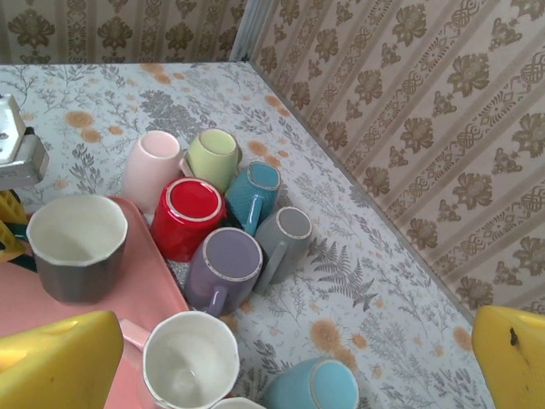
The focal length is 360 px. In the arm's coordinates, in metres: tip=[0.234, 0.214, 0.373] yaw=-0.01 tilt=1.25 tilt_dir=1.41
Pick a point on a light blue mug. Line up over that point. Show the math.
Light blue mug: pixel (313, 386)
Spot straight below the gripper: below the picture
Gap right in the picture: about 0.131 m
Gap up in the picture: about 0.064 m
Picture right, in the arm's axes = (cos(yaw), sin(yaw)) = (cos(-0.01), sin(-0.01)) = (1.000, -0.010)
Picture up, in the arm's axes = (-sin(yaw), cos(yaw)) = (0.010, 1.000)
Move = gap right * picture right + gap up * picture up = 0.131 * (1.000, -0.010) + 0.064 * (0.010, 1.000) = (0.132, 0.063) m
Goal = tip + move = (0.234, 0.214) + (0.132, 0.063) = (0.366, 0.277) m
Length of the move = sqrt(0.132^2 + 0.063^2) = 0.146 m
Lined up already (within 0.02 m)? 0.146 >= 0.02, so no
